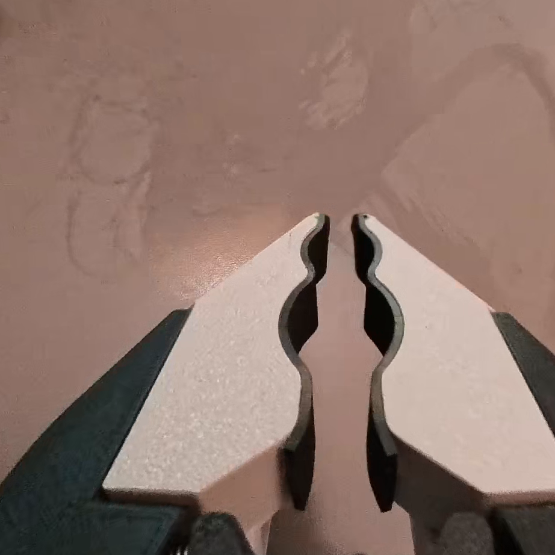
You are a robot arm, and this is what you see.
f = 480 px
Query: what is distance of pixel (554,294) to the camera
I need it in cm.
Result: About 23.7 cm.
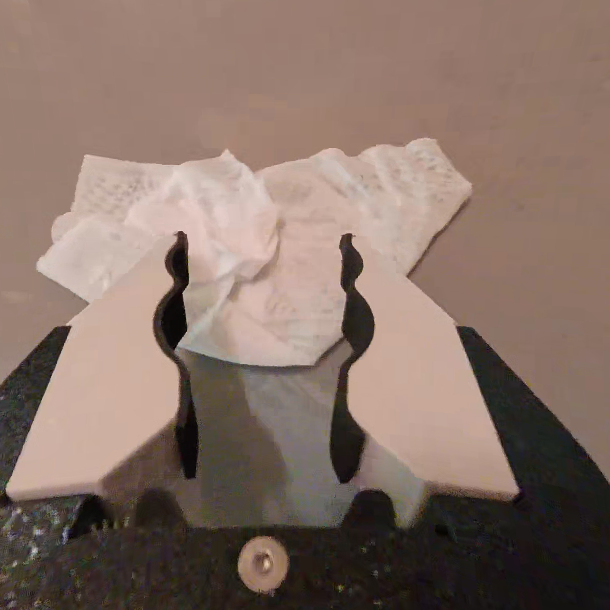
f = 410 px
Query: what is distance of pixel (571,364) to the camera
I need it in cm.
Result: About 16.4 cm.
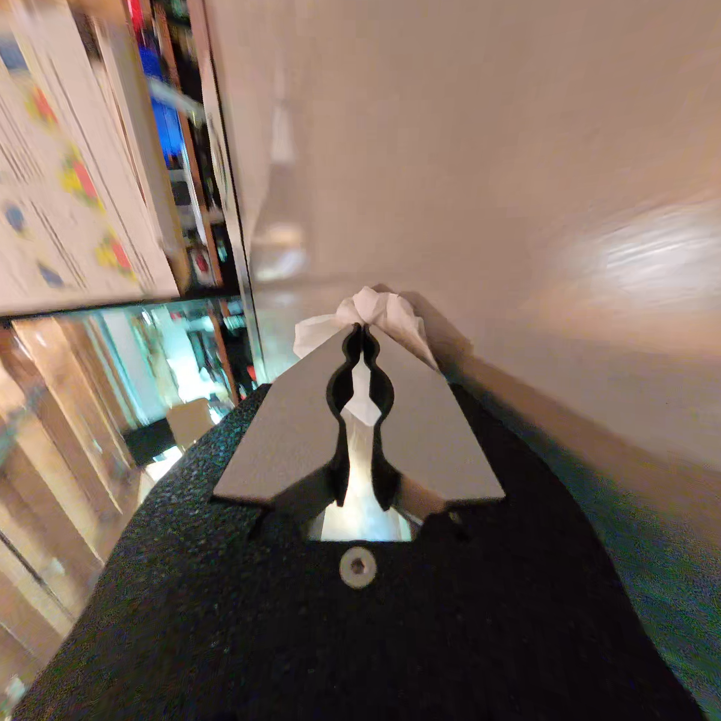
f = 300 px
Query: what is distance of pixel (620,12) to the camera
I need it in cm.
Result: About 5.1 cm.
